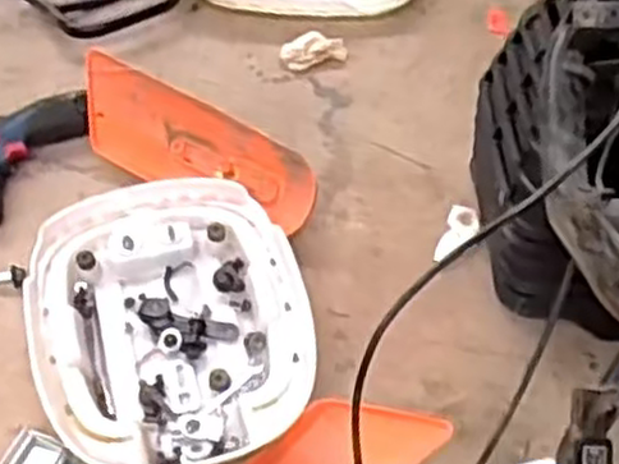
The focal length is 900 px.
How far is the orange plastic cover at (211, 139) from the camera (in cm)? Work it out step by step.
Opposite edges: (85, 98), (313, 209)
True size: about 29.4 cm
Size in pixels = sqrt((313 - 85)^2 + (209 - 98)^2) = 254 px
Depth = focal length * true size / size in pixels = 900 * 29.4 / 254 = 104.2 cm
